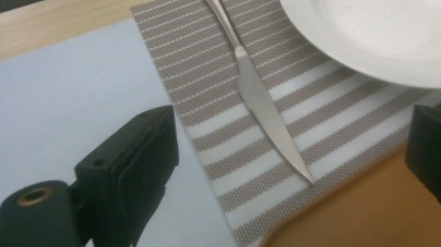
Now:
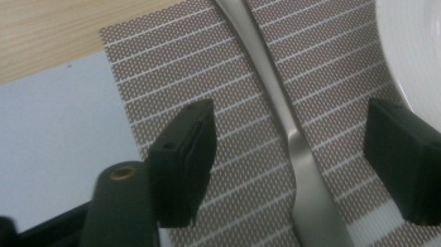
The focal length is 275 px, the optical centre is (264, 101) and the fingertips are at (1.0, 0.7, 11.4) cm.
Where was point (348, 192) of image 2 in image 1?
[269, 75]
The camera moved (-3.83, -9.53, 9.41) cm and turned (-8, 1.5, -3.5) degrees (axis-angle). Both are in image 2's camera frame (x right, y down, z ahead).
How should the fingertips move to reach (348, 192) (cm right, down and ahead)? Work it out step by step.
In image 1: (269, 75)
Lens distortion: small
Corrected for the turn = (269, 75) rotated by (8, -1.5, 3.5) degrees = (265, 36)
Disparity in y = 36 - 192 = -156 px
Pixels from centre = 36 - 101 = -65 px
Depth = (focal length · move down - pixels from centre · move ahead) / disparity = (275 · (-9.53) - (-65) · 9.41) / (-156) = (-2620.75 - (-611.65)) / (-156) = -2009.1 / (-156) = 12.9 cm
Right of the camera = (x - centre x) · depth / focal length = (348 - 264) · 12.9 / 275 = 3.9 cm
Down from the camera = (y - centre y) · depth / focal length = (192 - 101) · 12.9 / 275 = 4.3 cm
From the fingertips = (right, down, depth) - fingertips = (3.9, 4.3, 12.9) - (1.0, 0.7, 11.4) = (2.9, 3.6, 1.5) cm
Between the fingers? no
